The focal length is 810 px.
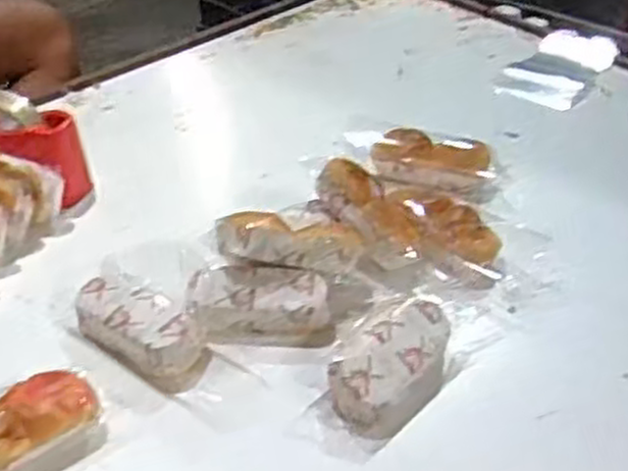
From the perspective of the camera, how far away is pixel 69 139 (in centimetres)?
96.8

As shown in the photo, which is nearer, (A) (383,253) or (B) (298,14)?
(A) (383,253)

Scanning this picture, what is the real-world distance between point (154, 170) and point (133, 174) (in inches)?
1.21

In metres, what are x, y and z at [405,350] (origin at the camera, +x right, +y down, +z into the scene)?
(0.083, 0.106, 0.734)

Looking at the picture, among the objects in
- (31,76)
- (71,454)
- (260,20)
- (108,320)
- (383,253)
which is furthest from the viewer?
(260,20)

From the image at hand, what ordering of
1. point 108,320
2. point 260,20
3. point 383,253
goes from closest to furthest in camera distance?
point 108,320
point 383,253
point 260,20

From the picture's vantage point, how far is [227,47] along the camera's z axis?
4.535 feet

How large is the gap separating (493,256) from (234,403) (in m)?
0.351

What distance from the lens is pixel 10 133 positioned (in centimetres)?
97.2

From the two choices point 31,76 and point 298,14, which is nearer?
point 31,76

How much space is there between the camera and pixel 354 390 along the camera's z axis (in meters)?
0.705

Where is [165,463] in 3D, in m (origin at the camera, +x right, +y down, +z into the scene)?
(-0.132, 0.203, 0.702)

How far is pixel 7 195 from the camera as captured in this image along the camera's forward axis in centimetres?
88.0

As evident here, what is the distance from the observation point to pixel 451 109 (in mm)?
1295

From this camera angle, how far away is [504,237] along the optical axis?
915 mm

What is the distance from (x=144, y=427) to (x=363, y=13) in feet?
3.270

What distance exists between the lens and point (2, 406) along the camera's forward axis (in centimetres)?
66.2

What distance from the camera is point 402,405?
0.716 m

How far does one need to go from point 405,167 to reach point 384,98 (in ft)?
0.963

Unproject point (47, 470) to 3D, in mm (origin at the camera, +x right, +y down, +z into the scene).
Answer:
(-225, 198, 663)

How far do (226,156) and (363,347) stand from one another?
50.7cm

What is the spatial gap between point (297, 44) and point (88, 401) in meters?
0.856

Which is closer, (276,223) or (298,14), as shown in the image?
(276,223)
